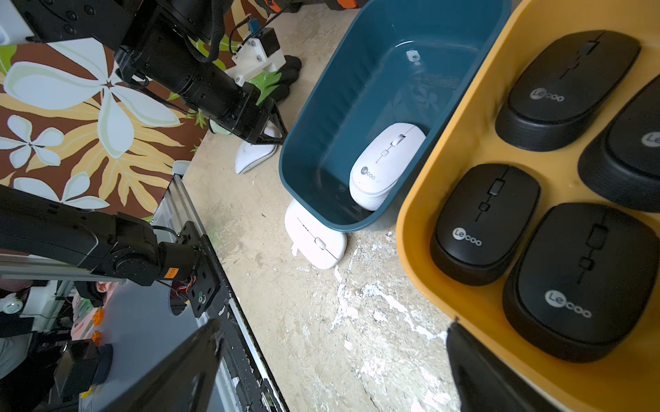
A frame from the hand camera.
Q1. Please tell me whether point column 551, row 375 or point column 535, row 205 is farther from the camera.
A1. Of the pair point column 551, row 375 and point column 535, row 205, the one farther out is point column 535, row 205.

Q2. As seen in the photo, which lies farther from the camera: point column 411, row 289 or point column 77, row 119?
A2. From the camera's viewpoint, the farther of point column 411, row 289 and point column 77, row 119 is point column 77, row 119.

Q3. Determine whether point column 550, row 243 is located at a distance greater than 22 centimetres from the camera. Answer yes or no.
A3. no

Q4. From this vantage point, how far off is point column 129, row 269? Roughly is fine.
A4. Along the camera's viewing axis, point column 129, row 269 is 35 centimetres out.

Q5. How far is point column 109, row 366 from me, looking through this camera? Roughly is fine.
A5. The camera depth at point column 109, row 366 is 56 centimetres.

Q6. Please give distance of point column 77, row 119 from point column 109, row 366. Roughly is fine.
A6. Point column 77, row 119 and point column 109, row 366 sit about 53 centimetres from each other.

